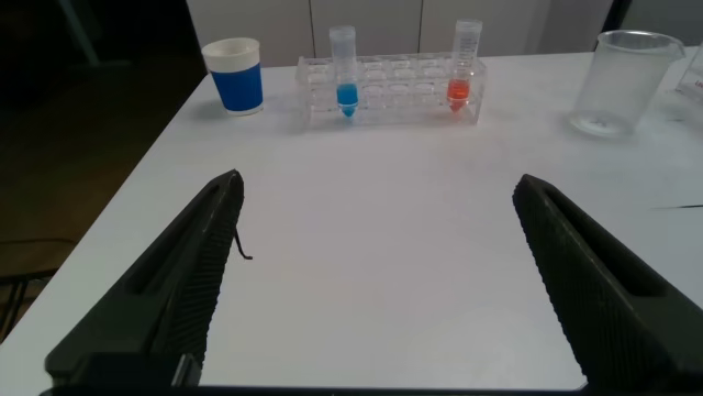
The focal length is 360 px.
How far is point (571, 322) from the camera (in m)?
0.086
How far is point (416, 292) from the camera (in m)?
0.286
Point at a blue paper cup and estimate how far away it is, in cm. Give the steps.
Position in the image: (231, 54)
Edge pixels: (230, 39), (235, 115)
Size in the image = √((235 − 230)² + (115 − 39)²) = 76 px
True size ≈ 10.7 cm
Distance from the camera = focal length × true size / size in the image = 360 × 10.7 / 76 = 50.7 cm
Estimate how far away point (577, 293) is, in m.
0.084
